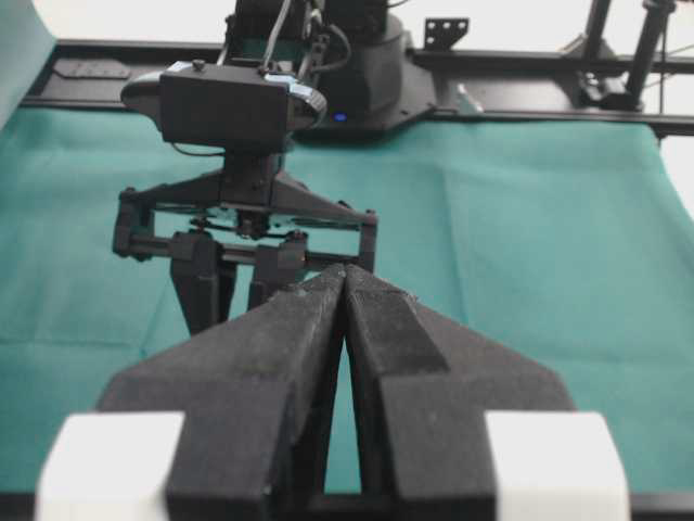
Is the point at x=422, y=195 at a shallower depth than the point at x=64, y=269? No
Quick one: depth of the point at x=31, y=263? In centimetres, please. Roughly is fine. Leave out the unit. 55
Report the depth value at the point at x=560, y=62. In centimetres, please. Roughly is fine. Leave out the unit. 87
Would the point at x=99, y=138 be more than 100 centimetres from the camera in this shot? No
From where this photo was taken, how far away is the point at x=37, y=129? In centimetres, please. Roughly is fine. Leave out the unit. 71
